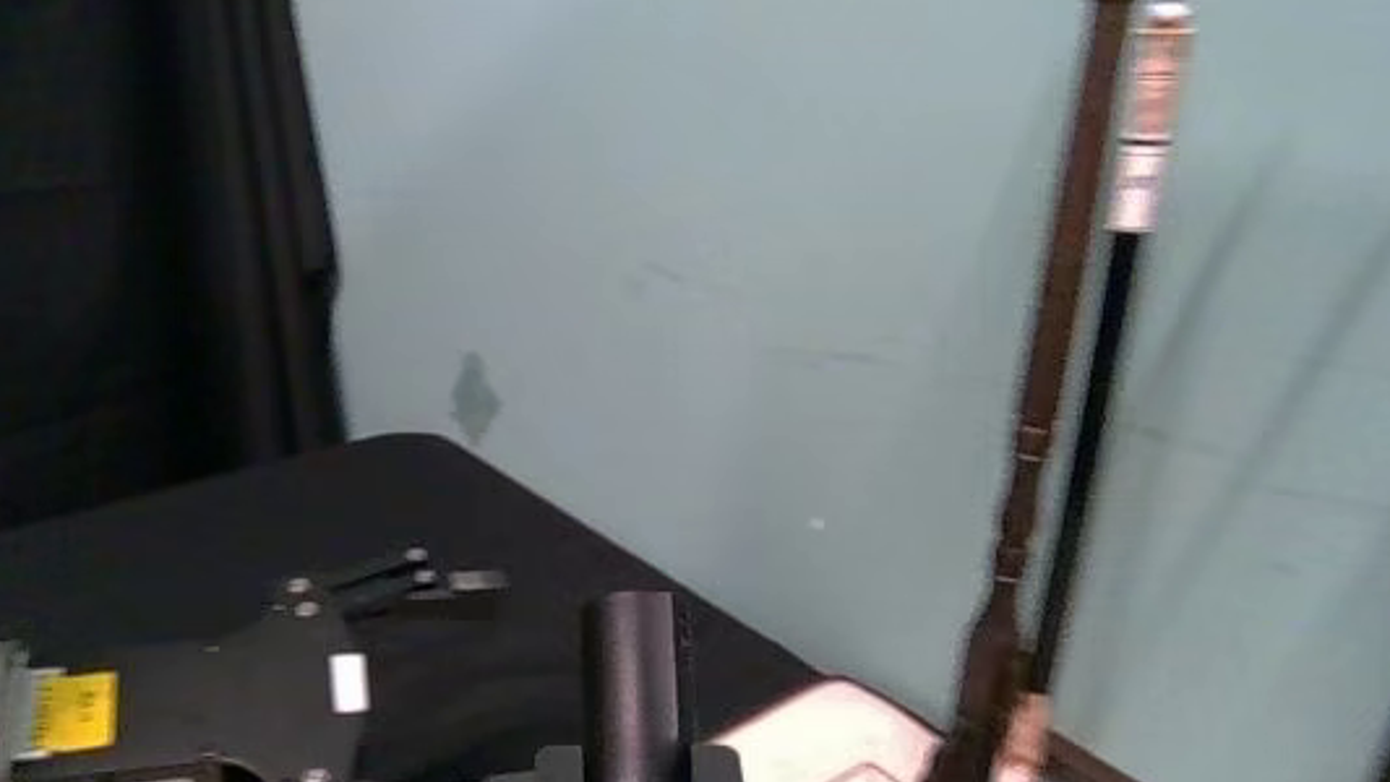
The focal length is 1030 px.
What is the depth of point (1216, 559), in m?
0.352
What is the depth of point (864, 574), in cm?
48.4
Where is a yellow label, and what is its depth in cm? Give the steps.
Pixel: (71, 712)
Opposite edges: (35, 712), (116, 712)
Span in pixels = 116 − 35 = 81 px
Physical span ≈ 2.1 cm
Depth = focal length × physical span ÷ span in pixels = 1030 × 2.1 ÷ 81 = 26.7 cm
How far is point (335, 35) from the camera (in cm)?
76.6
